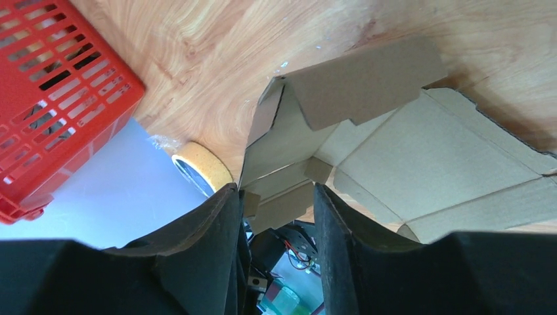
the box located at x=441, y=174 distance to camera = 19.7 centimeters
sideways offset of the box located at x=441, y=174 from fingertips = 12.3 centimeters to the right
